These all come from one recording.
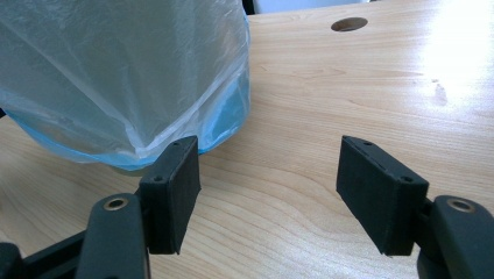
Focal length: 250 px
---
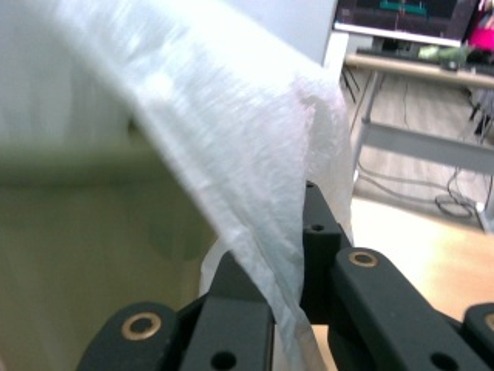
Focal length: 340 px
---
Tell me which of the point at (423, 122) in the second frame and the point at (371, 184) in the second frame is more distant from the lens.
the point at (423, 122) in the second frame
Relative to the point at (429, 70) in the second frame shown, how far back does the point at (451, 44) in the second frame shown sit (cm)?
roughly 23.0 centimeters
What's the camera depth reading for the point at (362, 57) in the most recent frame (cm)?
roughly 144.9 centimeters
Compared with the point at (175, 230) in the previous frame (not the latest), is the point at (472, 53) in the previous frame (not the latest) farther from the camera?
yes
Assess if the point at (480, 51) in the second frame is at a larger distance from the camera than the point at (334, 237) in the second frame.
yes
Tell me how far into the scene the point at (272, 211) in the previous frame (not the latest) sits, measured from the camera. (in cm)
roughly 17.5 centimeters
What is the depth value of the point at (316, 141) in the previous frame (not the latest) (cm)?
roughly 21.2 centimeters
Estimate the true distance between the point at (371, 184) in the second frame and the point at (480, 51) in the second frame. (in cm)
roughly 86.7 centimeters
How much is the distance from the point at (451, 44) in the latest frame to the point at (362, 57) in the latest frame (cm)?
roughly 48.9 centimeters
